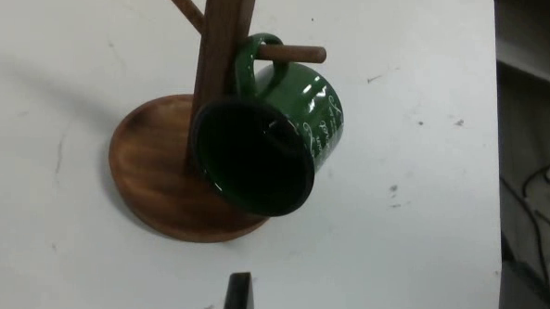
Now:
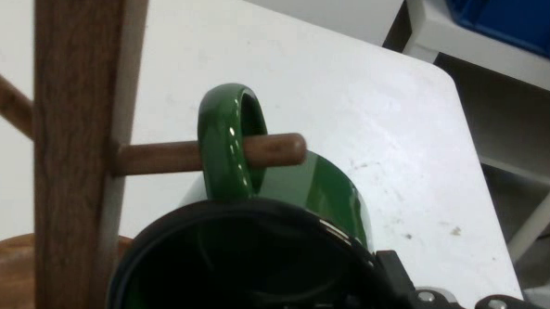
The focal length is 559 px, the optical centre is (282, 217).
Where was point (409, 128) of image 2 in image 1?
[443, 42]
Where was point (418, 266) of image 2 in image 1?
[423, 143]
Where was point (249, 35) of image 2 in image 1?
out of view
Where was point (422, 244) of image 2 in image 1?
[430, 129]
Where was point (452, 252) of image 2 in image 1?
[451, 137]
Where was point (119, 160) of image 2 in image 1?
[237, 50]
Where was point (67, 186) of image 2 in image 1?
[213, 61]
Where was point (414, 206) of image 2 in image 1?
[431, 102]
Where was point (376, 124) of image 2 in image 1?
[416, 37]
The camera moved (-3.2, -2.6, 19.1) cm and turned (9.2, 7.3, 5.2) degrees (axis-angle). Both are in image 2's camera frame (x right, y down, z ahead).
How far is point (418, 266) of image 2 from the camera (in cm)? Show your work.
In image 1: (423, 143)
Lens distortion: small
With the camera's turn undone = (423, 143) rotated by (-9.2, -7.3, -5.2) degrees = (345, 225)
Disparity in x = 345 − 418 = -73 px
Pixels from centre = 345 − 282 = 63 px
Depth = (focal length × move right − pixels from centre × move ahead) / disparity = (559 × (-3.2) − 63 × 19.1) / (-73) = (-1788.8 − 1203.3) / (-73) = -2992.1 / (-73) = 41.0 cm
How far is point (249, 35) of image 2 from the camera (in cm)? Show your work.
In image 1: out of view, so can't triangulate
Depth ≈ 56.7 cm
